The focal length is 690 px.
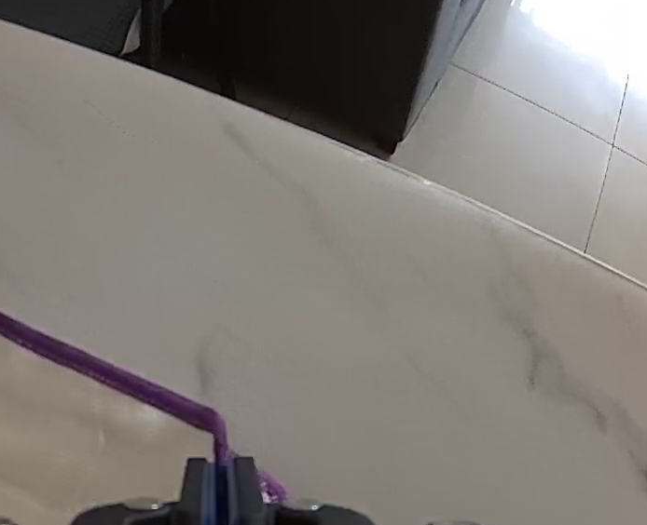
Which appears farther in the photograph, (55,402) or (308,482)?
(308,482)

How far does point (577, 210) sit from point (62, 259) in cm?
119.0

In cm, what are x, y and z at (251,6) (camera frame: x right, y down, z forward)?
(-10.3, -40.1, 102.7)

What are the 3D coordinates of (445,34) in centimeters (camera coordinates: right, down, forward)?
(21.1, -38.1, 111.4)

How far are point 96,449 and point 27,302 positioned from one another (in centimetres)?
7.8

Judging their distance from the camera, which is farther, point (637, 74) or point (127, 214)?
point (637, 74)

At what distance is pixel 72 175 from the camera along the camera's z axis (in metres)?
0.26

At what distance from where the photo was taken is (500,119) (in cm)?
137.1

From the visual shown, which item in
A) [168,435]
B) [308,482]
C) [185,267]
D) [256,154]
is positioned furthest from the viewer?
[256,154]

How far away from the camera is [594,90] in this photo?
4.842 ft

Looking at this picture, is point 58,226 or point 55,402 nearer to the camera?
point 55,402

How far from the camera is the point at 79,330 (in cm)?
22.8

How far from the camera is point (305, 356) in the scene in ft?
0.77

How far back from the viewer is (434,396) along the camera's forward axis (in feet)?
0.76

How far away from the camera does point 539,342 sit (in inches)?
9.76

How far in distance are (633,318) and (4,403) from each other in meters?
0.23

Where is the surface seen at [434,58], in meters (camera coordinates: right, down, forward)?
(0.196, -0.349, 1.146)

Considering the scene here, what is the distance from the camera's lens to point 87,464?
177 millimetres

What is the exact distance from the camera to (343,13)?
101.4 cm

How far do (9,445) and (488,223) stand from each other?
0.19 metres

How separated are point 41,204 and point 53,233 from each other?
16mm

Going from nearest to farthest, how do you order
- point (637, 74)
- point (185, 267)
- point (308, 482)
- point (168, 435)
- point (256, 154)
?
point (168, 435), point (308, 482), point (185, 267), point (256, 154), point (637, 74)

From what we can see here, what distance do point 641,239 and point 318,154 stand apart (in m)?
1.16
